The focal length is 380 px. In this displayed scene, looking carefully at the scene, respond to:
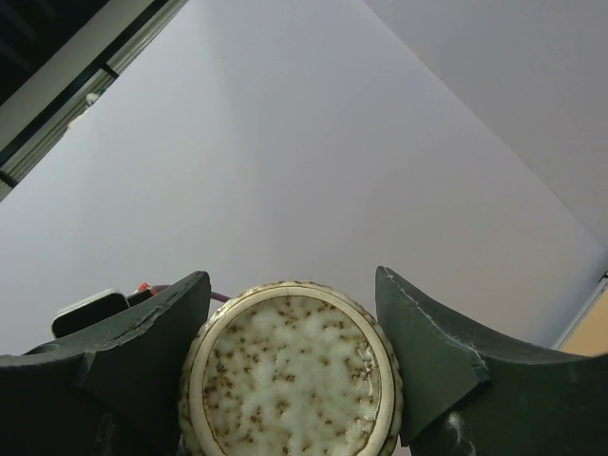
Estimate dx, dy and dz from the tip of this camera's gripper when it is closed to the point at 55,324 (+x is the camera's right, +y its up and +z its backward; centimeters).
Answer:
(-14.4, -3.6, -7.2)

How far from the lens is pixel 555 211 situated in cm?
76.4

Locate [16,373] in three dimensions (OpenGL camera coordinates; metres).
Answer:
(-0.039, -0.019, -0.050)

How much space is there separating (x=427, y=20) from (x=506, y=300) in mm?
543

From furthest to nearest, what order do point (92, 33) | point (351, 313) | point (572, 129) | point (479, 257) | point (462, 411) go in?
point (92, 33) > point (479, 257) > point (572, 129) > point (351, 313) > point (462, 411)

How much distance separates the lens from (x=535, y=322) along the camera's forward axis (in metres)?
0.763

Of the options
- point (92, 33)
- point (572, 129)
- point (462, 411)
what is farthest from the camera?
point (92, 33)

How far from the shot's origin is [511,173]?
0.741 meters

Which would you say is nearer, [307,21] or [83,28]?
[307,21]

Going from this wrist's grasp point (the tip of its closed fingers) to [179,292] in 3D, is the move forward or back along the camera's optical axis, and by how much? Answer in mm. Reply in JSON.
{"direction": "back", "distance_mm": 33}

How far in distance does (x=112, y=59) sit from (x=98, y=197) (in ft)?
5.889

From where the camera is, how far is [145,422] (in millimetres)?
88

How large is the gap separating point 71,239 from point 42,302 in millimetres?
107

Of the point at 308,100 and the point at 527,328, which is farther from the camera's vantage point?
the point at 527,328

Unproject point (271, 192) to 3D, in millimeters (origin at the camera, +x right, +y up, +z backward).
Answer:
(-59, 66, -646)

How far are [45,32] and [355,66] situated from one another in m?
2.101

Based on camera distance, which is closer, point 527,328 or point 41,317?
point 41,317

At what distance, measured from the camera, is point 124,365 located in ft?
0.256

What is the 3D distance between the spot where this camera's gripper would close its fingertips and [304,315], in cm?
4.1

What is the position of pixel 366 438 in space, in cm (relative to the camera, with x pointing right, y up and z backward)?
(1.5, -5.2, -9.4)

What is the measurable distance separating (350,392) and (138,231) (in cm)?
57.9

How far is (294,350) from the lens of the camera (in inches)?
4.11

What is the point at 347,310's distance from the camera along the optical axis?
10.8 centimetres

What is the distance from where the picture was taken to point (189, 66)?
2.008 feet

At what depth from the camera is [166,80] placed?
60.6 cm

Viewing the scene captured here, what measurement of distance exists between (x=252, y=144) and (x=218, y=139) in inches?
2.25

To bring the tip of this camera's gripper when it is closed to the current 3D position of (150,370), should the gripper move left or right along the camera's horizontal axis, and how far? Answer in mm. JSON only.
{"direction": "left", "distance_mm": 33}
